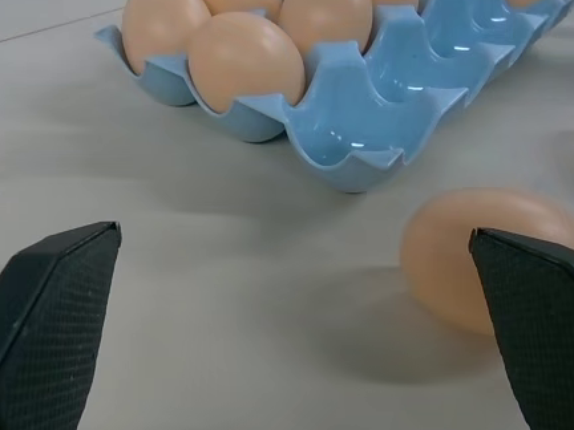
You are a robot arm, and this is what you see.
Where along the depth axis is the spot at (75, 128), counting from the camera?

I'd estimate 0.209 metres.

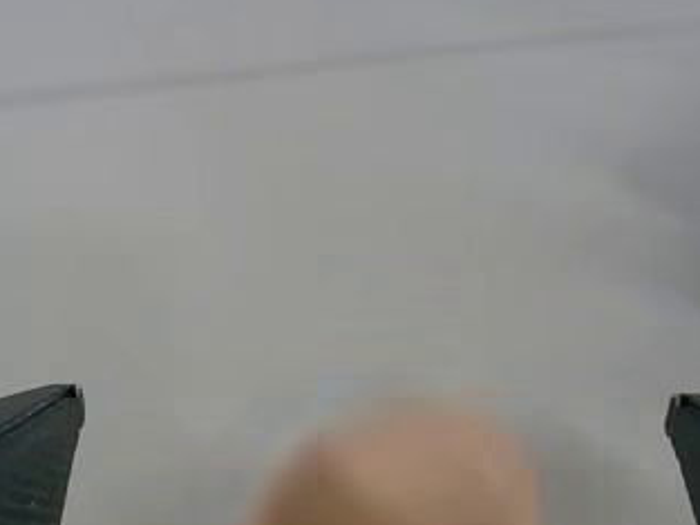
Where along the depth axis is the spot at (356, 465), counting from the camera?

I'd estimate 0.129 metres.

